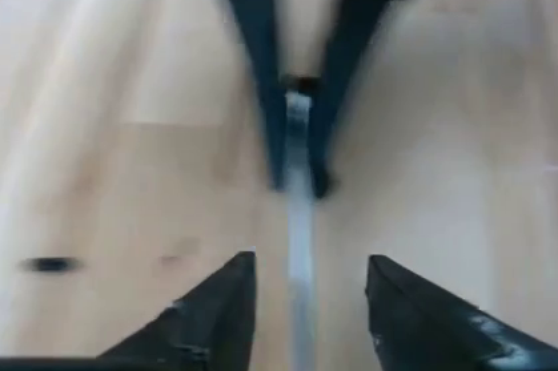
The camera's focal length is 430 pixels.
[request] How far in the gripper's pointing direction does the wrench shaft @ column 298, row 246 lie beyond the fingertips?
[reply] 2.8 cm along the approach axis.
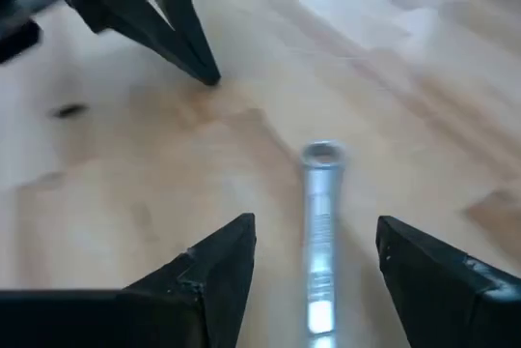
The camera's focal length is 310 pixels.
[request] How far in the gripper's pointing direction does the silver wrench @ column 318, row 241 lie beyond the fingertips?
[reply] 1.5 cm along the approach axis.
